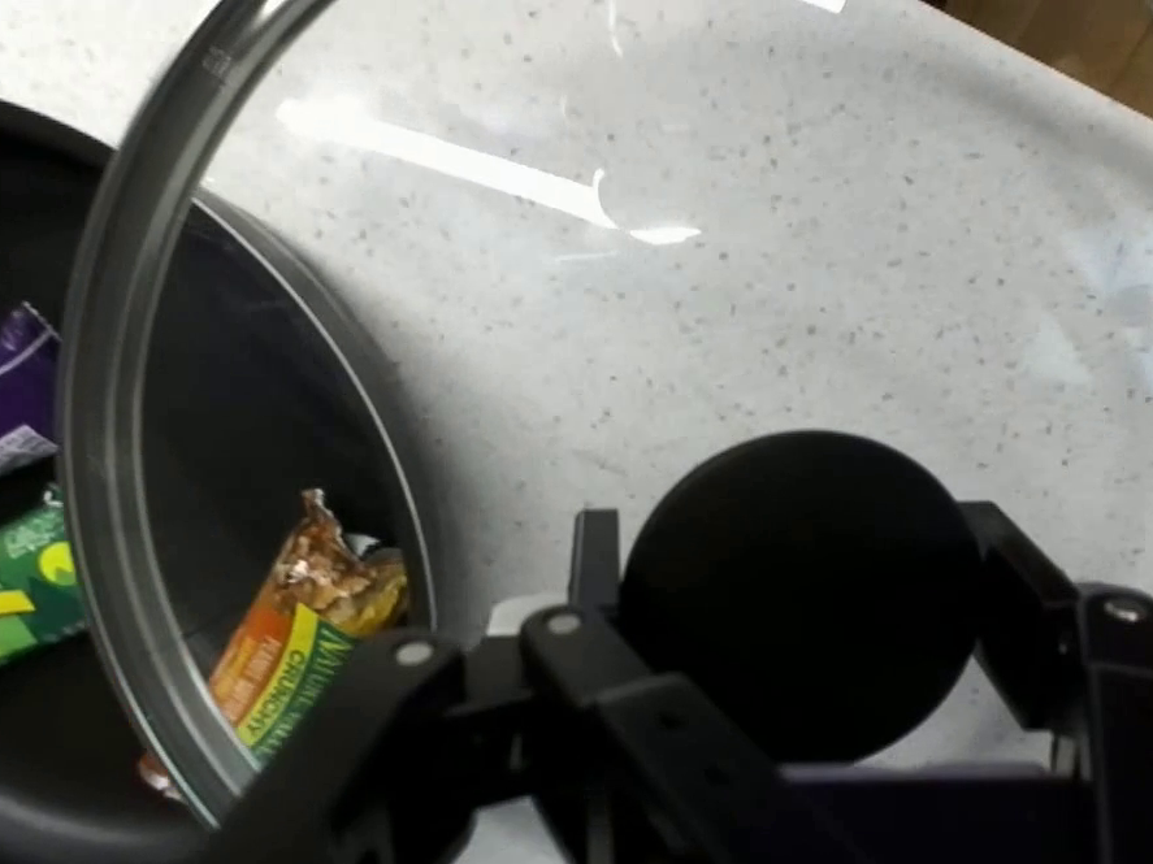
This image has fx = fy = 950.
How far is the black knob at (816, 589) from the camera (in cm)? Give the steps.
True span ≈ 5.5 cm
Edge pixels: (678, 483), (949, 691)
Span in the image = sqrt((949 - 678)^2 + (691 - 483)^2) = 342 px
Depth = focal length * true span / span in the image = 950 * 5.5 / 342 = 15.3 cm
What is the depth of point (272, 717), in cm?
30.8
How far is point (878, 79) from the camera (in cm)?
26.8
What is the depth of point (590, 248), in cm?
28.8
